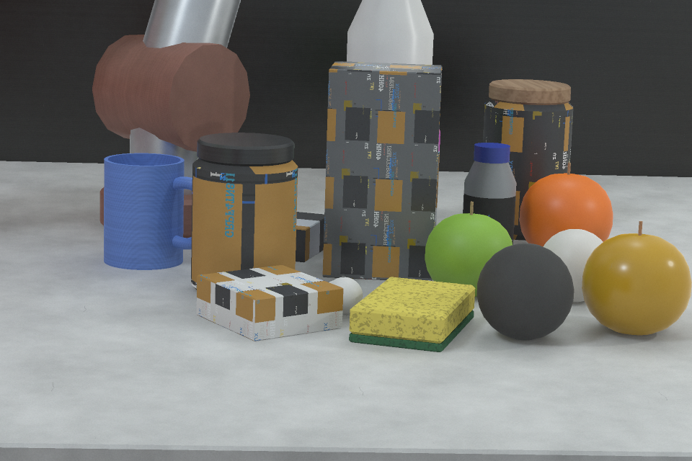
* **nearer to lens (the ball at pixel <525, 292> / the box at pixel <380, 169>):** The ball
* **the mug at pixel <144, 211> z distance from camera:** 1.32 m
* **further back: pixel <565, 166> or pixel <625, 348>:** Pixel <565, 166>
* **the jar at pixel <243, 203> camera depth:** 1.22 m
